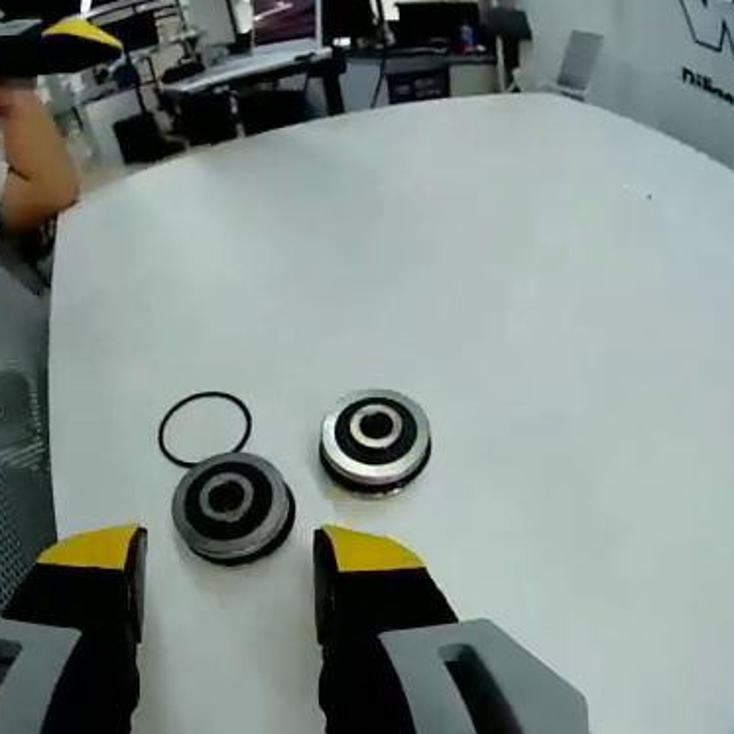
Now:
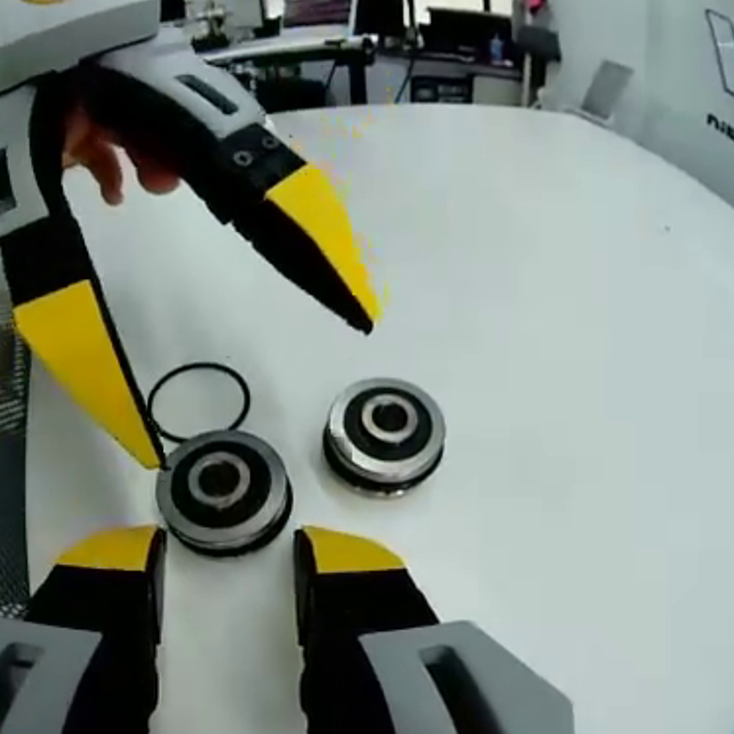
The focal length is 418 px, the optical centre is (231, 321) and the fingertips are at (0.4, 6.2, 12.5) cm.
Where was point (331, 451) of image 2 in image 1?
[326, 461]
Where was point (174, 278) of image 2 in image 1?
[175, 315]
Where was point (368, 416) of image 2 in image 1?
[356, 426]
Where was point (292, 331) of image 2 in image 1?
[284, 353]
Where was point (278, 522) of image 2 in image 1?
[282, 530]
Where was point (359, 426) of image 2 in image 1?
[348, 436]
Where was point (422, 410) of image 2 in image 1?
[406, 415]
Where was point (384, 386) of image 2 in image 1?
[370, 397]
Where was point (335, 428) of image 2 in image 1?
[328, 439]
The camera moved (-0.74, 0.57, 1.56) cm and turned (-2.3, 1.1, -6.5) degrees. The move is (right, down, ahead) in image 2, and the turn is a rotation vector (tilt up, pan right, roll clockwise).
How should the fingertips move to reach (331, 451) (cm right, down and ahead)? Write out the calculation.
In image 1: (326, 461)
Lens distortion: small
With the camera's turn undone = (326, 461) rotated by (2.3, -1.1, 6.5) degrees = (301, 451)
Disparity in x = 301 - 331 = -30 px
Pixels from centre = 301 - 231 = 70 px
Depth = (focal length · move right - pixels from centre · move ahead) / disparity = (418 · (-0.74) - 70 · 1.56) / (-30) = (-309.32 - 109.2) / (-30) = -418.52 / (-30) = 14.0 cm
Right of the camera ≈ 3.5 cm
Down from the camera ≈ 4.6 cm
Offset = (right, down, depth) - fingertips = (3.5, 4.6, 14.0) - (0.4, 6.2, 12.5) = (3.1, -1.6, 1.5) cm
If I closed now, would that point be between the fingertips? maybe
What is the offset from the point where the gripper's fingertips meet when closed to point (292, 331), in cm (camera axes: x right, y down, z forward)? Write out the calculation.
In image 1: (284, 353)
Lens distortion: small
With the camera's turn undone = (284, 353) rotated by (2.3, -1.1, 6.5) degrees = (273, 341)
Disparity in x = 273 - 292 = -19 px
Pixels from centre = 273 - 231 = 42 px
Depth = (focal length · move right - pixels from centre · move ahead) / disparity = (418 · (-0.74) - 42 · 1.56) / (-19) = (-309.32 - 65.52) / (-19) = -374.84 / (-19) = 19.7 cm
Right of the camera = (x - centre x) · depth / focal length = (292 - 231) · 19.7 / 418 = 2.9 cm
Down from the camera = (y - centre y) · depth / focal length = (331 - 321) · 19.7 / 418 = 0.5 cm
Offset = (right, down, depth) - fingertips = (2.9, 0.5, 19.7) - (0.4, 6.2, 12.5) = (2.5, -5.7, 7.2) cm
If I closed now, would that point be between the fingertips? no
